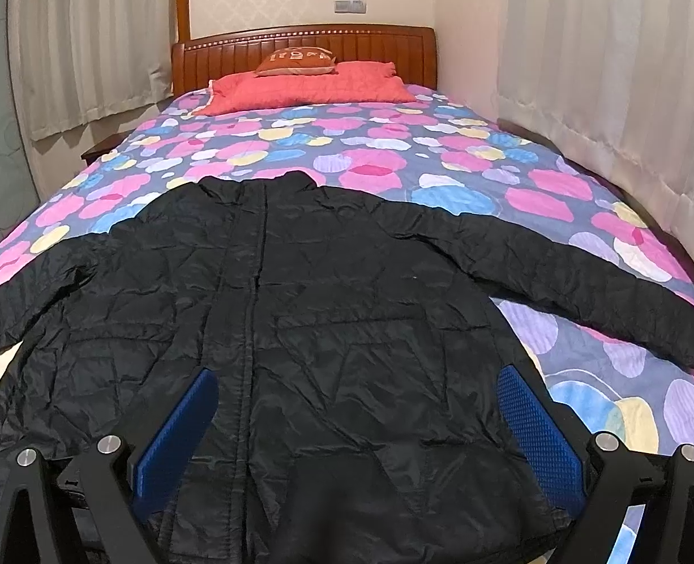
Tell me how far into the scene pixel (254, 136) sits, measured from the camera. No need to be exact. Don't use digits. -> eight hundred ninety millimetres
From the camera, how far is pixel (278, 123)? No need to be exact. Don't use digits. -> nine hundred ninety-six millimetres
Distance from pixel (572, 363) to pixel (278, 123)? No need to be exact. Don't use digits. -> one thousand seventeen millimetres
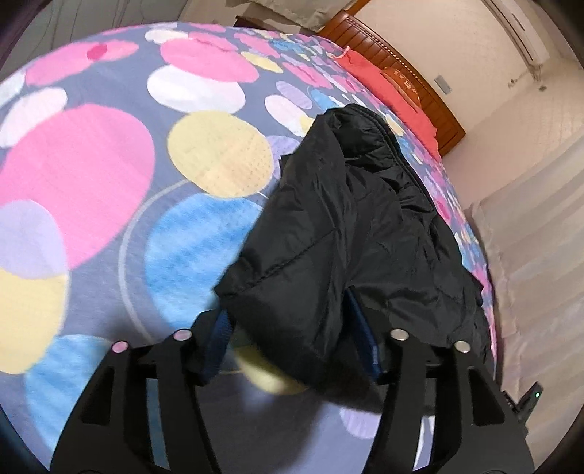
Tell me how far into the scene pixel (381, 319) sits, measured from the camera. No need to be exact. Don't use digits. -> eighty-two millimetres
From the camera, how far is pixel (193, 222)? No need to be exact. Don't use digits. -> one hundred twenty-eight millimetres
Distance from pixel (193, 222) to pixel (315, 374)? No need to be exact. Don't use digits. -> one hundred ten millimetres
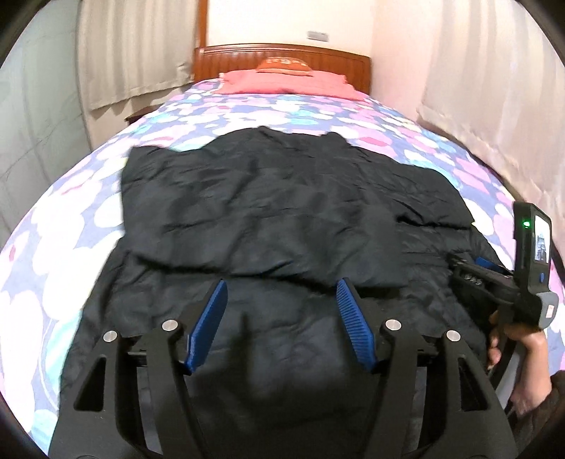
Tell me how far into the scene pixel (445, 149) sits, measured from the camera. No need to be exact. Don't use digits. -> six hundred ten millimetres
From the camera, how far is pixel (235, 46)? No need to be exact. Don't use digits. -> one thousand one hundred ninety-eight millimetres
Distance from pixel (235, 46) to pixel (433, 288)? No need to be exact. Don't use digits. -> one thousand eight hundred sixty-eight millimetres
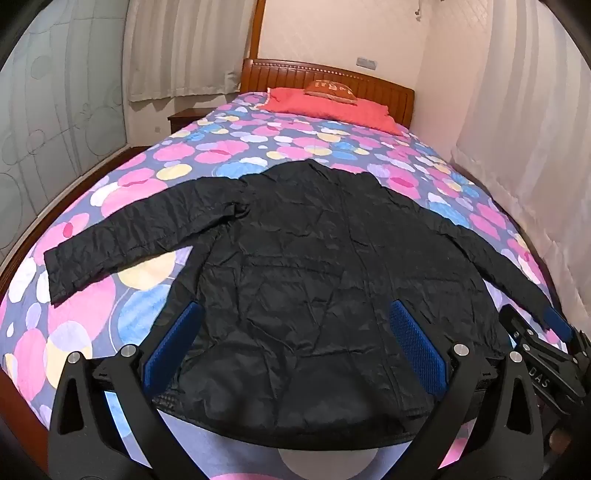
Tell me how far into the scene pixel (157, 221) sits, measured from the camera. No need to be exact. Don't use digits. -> three hundred twenty-five millimetres
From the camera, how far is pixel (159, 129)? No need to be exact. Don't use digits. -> one thousand seven hundred seventy-seven millimetres
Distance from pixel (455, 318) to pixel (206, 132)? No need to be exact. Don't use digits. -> nine hundred seventy-six millimetres
